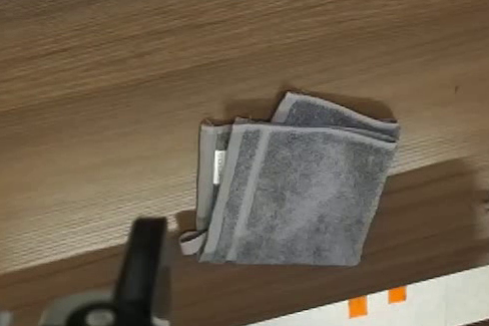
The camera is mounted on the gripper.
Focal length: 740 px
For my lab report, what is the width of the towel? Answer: 0.193 meters
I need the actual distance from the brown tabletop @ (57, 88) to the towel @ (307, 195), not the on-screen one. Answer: 0.271 meters
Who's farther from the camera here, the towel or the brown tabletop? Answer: The towel
